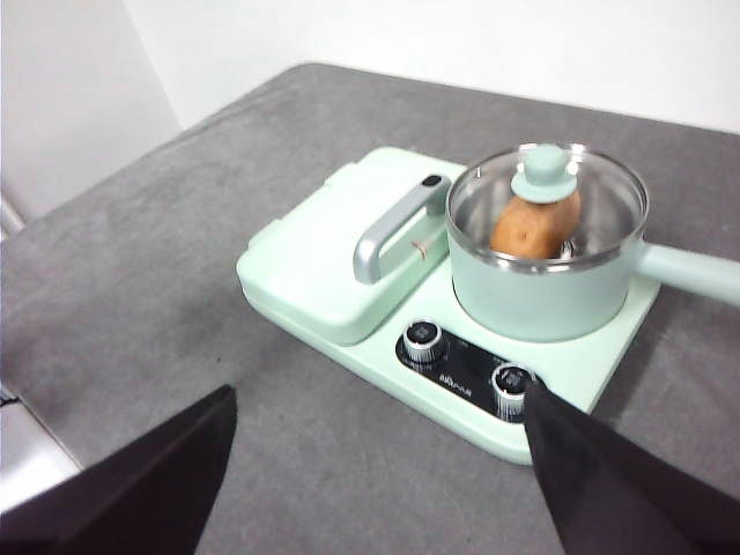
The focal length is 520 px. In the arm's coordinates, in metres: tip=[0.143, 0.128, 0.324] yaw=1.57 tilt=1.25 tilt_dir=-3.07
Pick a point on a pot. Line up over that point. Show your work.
Pot: at (553, 300)
Going straight down, the gripper lands: below the image
Error right in the image ~ 0.096 m
Error up in the image ~ 0.217 m
Image right, in the arm's axes = (cos(yaw), sin(yaw)) = (cos(1.57), sin(1.57)) = (0.001, 1.000)
Image up, in the arm's axes = (-sin(yaw), cos(yaw)) = (-1.000, 0.001)
Move = error right * image right + error up * image up = 0.096 * (0.001, 1.000) + 0.217 * (-1.000, 0.001) = (-0.217, 0.096) m
Goal = tip + move = (0.143, 0.128) + (-0.217, 0.096) = (-0.074, 0.224) m
Distance to move = sqrt((-0.217)**2 + 0.096**2) = 0.237 m
Lined up to begin with (within 0.02 m)? 0.237 >= 0.02, so no
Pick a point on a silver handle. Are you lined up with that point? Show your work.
Silver handle: at (430, 191)
Going straight down, the gripper lands: below the image
Error right in the image ~ 0.017 m
Error up in the image ~ 0.351 m
Image right, in the arm's axes = (cos(yaw), sin(yaw)) = (cos(1.57), sin(1.57)) = (0.001, 1.000)
Image up, in the arm's axes = (-sin(yaw), cos(yaw)) = (-1.000, 0.001)
Move = error right * image right + error up * image up = 0.017 * (0.001, 1.000) + 0.351 * (-1.000, 0.001) = (-0.351, 0.017) m
Goal = tip + move = (0.143, 0.128) + (-0.351, 0.017) = (-0.208, 0.145) m
Distance to move = sqrt((-0.351)**2 + 0.017**2) = 0.351 m
Lined up (within 0.02 m)? 0.351 >= 0.02, so no
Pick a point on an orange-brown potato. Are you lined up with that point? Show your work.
Orange-brown potato: at (530, 230)
Going straight down, the gripper lands: below the image
Error right in the image ~ 0.091 m
Error up in the image ~ 0.271 m
Image right, in the arm's axes = (cos(yaw), sin(yaw)) = (cos(1.57), sin(1.57)) = (0.001, 1.000)
Image up, in the arm's axes = (-sin(yaw), cos(yaw)) = (-1.000, 0.001)
Move = error right * image right + error up * image up = 0.091 * (0.001, 1.000) + 0.271 * (-1.000, 0.001) = (-0.271, 0.091) m
Goal = tip + move = (0.143, 0.128) + (-0.271, 0.091) = (-0.128, 0.219) m
Distance to move = sqrt((-0.271)**2 + 0.091**2) = 0.286 m
Lined up (within 0.02 m)? 0.286 >= 0.02, so no
